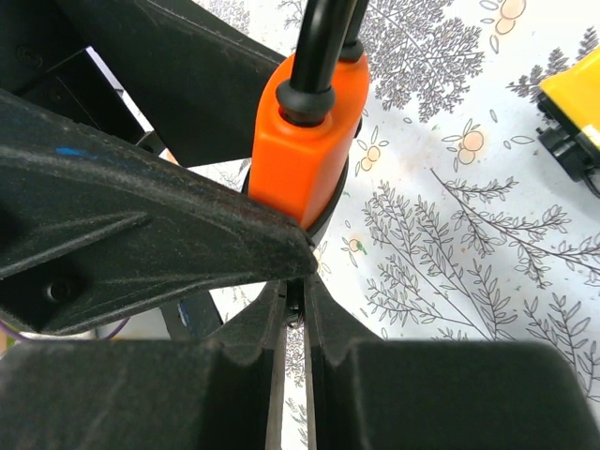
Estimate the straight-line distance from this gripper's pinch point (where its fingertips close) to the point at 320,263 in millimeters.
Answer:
113

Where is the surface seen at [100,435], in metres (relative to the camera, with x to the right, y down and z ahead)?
(-0.016, 0.016, 0.029)

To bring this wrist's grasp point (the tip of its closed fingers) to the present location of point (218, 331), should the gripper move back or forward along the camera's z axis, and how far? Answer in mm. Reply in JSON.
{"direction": "back", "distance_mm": 65}

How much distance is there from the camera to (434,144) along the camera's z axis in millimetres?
193

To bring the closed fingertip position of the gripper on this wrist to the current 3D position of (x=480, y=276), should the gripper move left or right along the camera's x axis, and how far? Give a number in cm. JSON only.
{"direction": "right", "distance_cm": 8.8}

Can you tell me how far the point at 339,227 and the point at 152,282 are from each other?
16.6 centimetres

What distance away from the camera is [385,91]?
0.711 ft

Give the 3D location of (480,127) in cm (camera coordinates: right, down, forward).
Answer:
(8.6, -4.8, 17.5)

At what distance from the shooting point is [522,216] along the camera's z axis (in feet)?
0.531

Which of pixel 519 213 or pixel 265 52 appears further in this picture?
pixel 519 213

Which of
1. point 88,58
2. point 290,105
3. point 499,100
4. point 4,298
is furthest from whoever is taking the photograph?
point 499,100

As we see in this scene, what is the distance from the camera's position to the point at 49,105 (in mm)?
109

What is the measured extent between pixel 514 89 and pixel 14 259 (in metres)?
0.194

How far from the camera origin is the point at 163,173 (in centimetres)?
7.0

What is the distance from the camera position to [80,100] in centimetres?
12.1

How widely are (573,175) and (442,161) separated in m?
0.066

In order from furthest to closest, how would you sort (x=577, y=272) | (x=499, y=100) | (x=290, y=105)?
1. (x=499, y=100)
2. (x=577, y=272)
3. (x=290, y=105)

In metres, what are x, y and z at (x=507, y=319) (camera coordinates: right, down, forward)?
(0.095, 0.041, 0.167)

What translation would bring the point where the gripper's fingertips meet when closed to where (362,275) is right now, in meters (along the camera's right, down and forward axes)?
(0.040, 0.010, 0.083)

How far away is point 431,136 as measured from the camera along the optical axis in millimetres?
195

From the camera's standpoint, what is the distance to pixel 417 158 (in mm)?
201

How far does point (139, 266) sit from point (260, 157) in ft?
0.154

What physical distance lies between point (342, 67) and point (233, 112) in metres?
0.051

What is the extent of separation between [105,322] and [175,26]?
8.4 centimetres

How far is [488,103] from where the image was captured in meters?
0.172

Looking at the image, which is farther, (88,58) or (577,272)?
(577,272)

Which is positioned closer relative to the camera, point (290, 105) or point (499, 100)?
point (290, 105)
